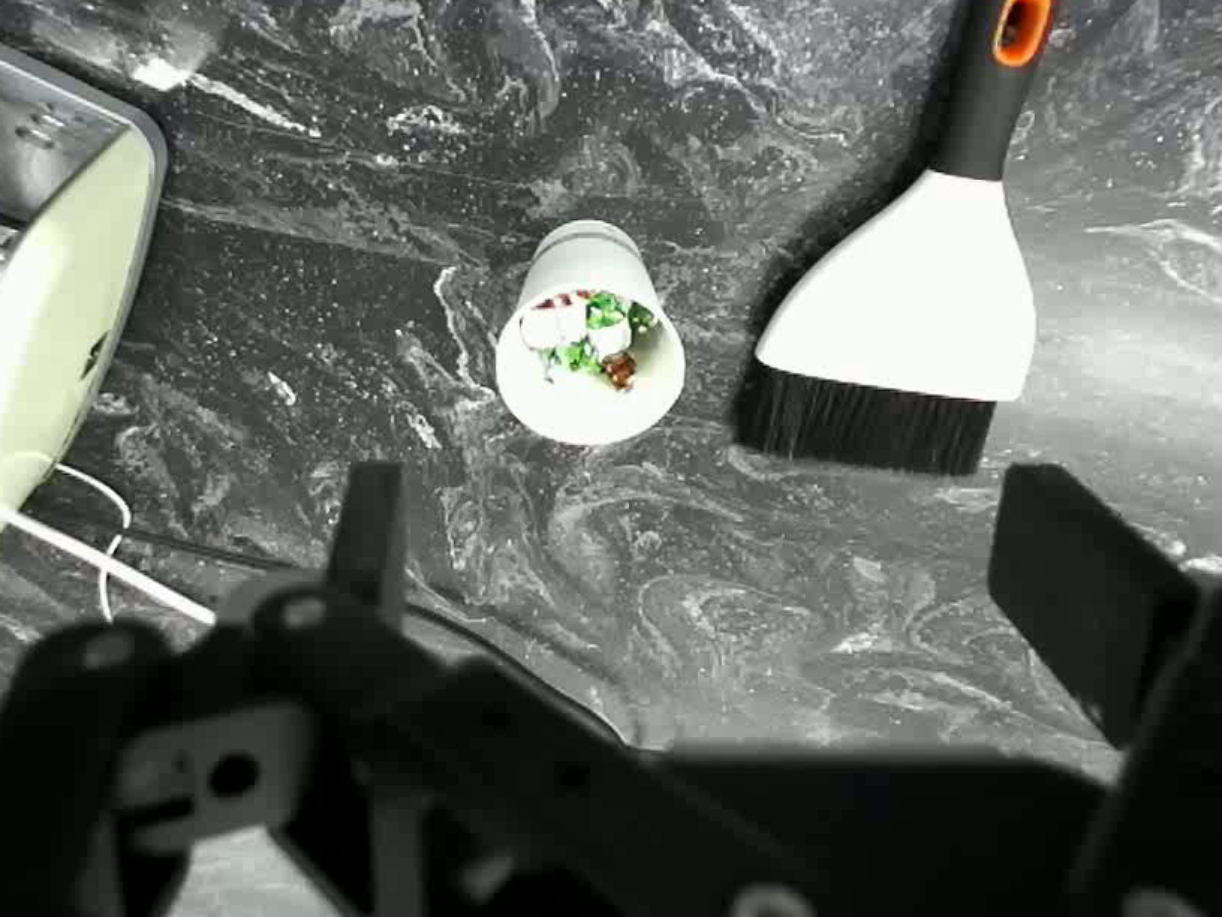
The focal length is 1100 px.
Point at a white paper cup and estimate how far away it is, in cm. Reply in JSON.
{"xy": [578, 412], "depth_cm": 56.8}
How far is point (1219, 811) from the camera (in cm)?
8.0
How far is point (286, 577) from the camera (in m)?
0.73
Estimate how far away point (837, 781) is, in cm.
9.4
